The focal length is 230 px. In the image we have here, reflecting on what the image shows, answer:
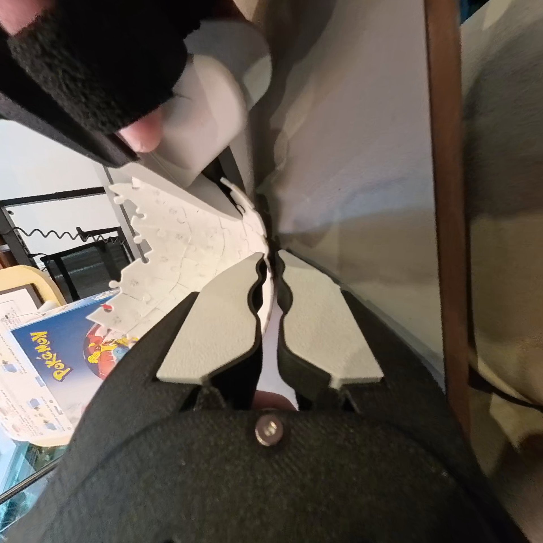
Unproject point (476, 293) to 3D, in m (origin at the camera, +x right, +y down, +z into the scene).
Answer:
(0.097, 0.010, 0.108)

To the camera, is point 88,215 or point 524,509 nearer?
point 524,509

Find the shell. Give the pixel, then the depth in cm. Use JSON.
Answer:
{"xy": [182, 258], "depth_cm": 18.0}

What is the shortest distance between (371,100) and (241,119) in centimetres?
4.4

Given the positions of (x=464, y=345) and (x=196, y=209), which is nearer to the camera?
(x=464, y=345)

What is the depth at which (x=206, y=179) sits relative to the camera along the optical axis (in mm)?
119

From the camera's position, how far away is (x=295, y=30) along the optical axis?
0.086 meters

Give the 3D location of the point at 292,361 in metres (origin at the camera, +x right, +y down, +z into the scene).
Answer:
(0.006, 0.027, 0.068)

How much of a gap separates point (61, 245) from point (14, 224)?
245 mm

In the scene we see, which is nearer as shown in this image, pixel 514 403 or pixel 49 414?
pixel 514 403

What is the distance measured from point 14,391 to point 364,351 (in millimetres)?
616

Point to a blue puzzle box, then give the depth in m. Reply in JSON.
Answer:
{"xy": [58, 361], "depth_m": 0.298}

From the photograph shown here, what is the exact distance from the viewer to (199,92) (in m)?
0.071

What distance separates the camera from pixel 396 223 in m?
0.085

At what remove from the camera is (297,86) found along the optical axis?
0.094 m

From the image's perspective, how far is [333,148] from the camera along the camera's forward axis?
3.64 inches

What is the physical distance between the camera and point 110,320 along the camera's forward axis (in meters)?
0.167

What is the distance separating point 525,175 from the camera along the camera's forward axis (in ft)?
0.276

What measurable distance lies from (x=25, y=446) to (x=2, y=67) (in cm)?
466.8
